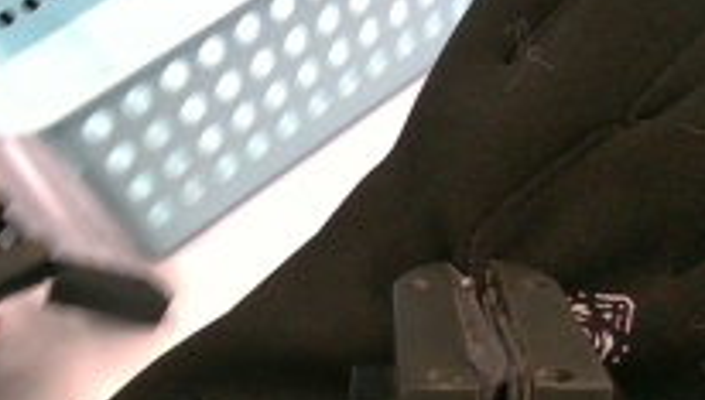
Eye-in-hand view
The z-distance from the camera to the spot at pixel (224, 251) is 0.297 metres.
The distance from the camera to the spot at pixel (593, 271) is 0.128 metres.
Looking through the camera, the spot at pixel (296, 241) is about 0.291 metres away.
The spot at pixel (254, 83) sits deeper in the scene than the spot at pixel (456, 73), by 0.124 metres.
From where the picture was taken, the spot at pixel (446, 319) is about 0.091 metres away.
